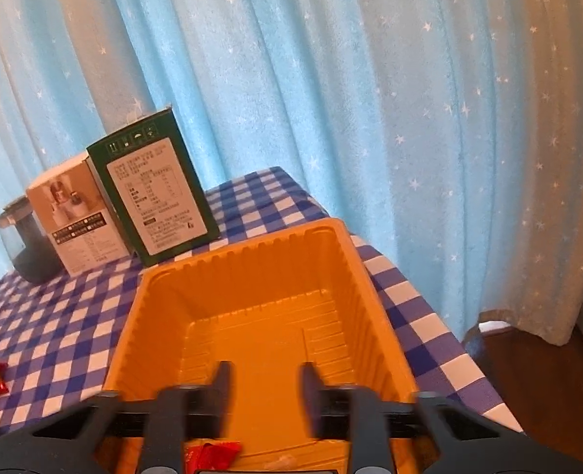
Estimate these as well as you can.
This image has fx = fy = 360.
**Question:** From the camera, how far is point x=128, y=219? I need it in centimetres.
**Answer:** 48

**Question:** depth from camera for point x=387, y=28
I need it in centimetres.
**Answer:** 64

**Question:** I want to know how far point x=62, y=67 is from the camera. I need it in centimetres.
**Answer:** 71

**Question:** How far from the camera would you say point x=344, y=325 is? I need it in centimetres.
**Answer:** 32

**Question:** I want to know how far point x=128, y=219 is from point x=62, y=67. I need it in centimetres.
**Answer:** 58

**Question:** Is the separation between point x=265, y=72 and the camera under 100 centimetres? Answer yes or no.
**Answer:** Yes.

